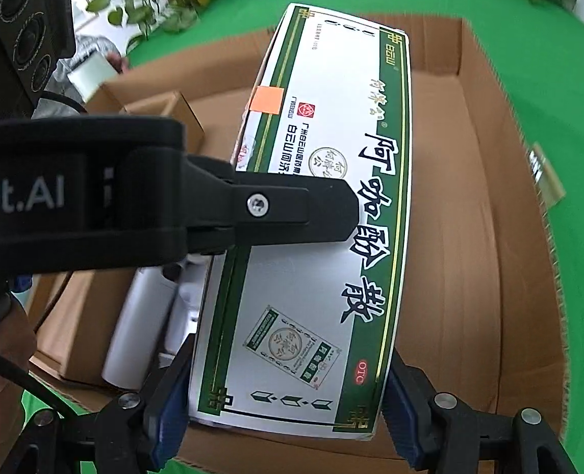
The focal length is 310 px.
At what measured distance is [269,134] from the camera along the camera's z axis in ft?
0.380

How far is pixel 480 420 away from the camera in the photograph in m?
0.067

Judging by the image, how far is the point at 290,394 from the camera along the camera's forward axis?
0.095 metres

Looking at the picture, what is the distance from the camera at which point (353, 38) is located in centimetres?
13.5

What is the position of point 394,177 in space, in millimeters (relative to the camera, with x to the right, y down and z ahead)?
(40, -24, 117)

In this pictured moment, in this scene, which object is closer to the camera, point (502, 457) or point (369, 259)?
point (502, 457)

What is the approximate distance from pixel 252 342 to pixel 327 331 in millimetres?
25

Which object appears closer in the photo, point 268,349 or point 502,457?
point 502,457

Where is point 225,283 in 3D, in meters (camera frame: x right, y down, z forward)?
(-0.022, 0.015, 0.100)

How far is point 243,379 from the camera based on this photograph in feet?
0.308

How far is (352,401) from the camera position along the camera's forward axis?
3.73 inches

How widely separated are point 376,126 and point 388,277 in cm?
6.2

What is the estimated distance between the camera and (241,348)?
0.096 metres

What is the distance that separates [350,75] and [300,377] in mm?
126

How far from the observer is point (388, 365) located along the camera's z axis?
9.7 cm

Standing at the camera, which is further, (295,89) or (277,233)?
(295,89)
